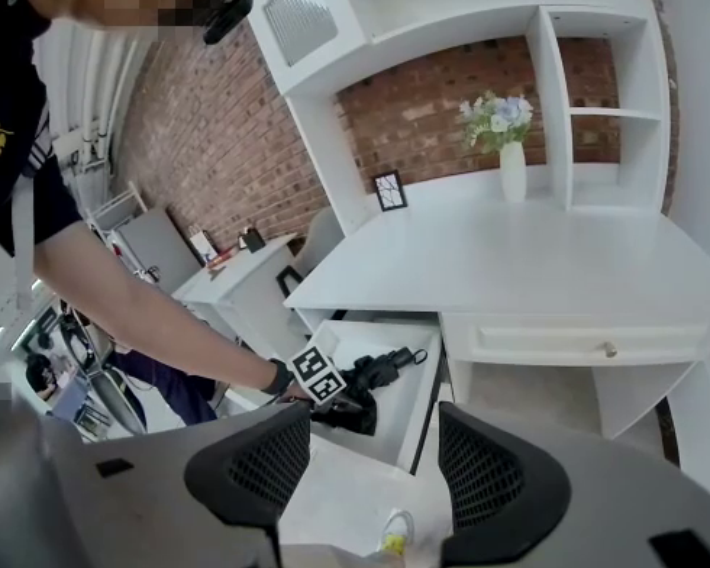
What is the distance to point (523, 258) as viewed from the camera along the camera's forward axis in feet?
1.13

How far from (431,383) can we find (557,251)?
0.36m

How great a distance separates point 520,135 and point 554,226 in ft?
0.81

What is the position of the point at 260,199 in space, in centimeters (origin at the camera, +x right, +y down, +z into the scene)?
(-57.4, -50.8, 124.1)

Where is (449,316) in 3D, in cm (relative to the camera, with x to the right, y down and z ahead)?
(16.0, 5.5, 34.7)

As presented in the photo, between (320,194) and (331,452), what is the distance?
41.88 inches

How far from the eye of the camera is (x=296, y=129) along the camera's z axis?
0.89 metres

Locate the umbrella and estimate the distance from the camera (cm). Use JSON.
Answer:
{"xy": [380, 367], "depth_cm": 47.6}

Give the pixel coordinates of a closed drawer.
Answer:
[600,345]

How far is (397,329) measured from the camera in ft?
1.67

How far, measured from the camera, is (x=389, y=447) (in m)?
0.37

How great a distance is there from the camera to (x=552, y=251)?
32.3 centimetres

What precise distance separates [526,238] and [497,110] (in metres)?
0.31

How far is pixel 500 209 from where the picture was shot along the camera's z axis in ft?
1.73

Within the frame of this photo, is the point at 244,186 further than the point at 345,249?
Yes

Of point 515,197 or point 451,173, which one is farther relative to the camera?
point 451,173

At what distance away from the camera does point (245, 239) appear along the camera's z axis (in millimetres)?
1240

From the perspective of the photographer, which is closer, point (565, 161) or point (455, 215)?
point (565, 161)

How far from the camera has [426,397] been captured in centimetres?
35.1
